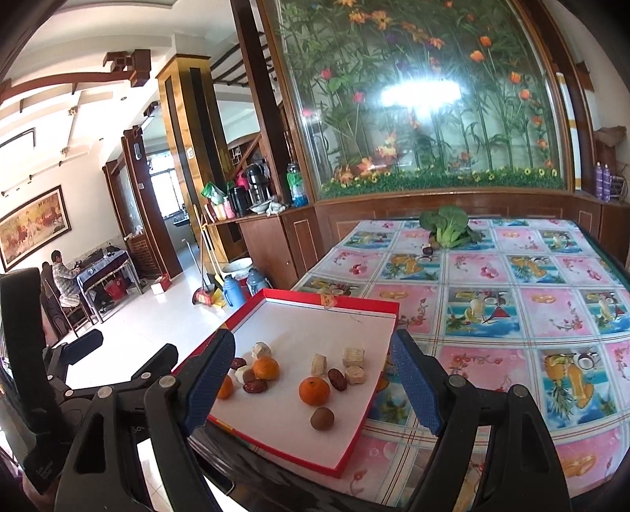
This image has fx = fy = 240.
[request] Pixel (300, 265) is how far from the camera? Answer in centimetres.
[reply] Maybe 171 cm.
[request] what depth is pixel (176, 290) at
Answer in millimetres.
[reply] Somewhere near 2679 mm.
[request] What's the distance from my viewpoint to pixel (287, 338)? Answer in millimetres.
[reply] That's 348 mm.
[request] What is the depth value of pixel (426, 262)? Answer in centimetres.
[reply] 48 cm, roughly.
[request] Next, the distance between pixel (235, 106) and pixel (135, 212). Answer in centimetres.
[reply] Looks like 278 cm.
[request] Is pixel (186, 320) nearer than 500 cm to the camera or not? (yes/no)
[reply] yes
